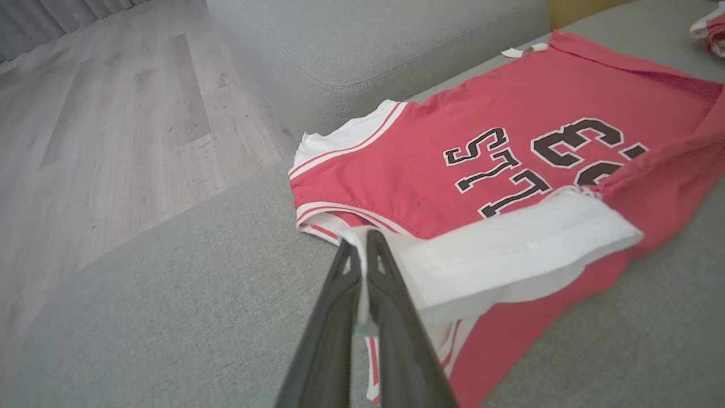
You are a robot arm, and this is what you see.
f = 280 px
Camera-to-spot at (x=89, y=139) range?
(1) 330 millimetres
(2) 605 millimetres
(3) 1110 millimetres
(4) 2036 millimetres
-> 3
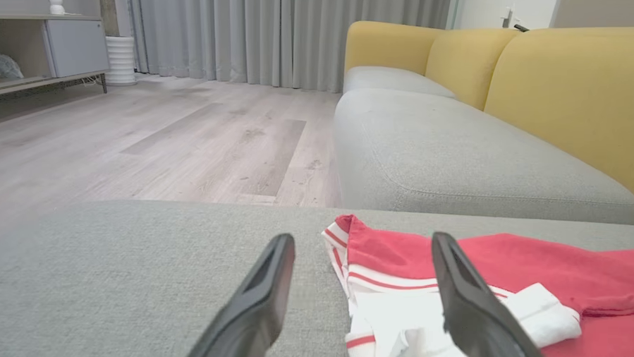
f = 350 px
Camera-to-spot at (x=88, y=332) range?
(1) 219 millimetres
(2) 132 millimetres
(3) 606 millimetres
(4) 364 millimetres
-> 1
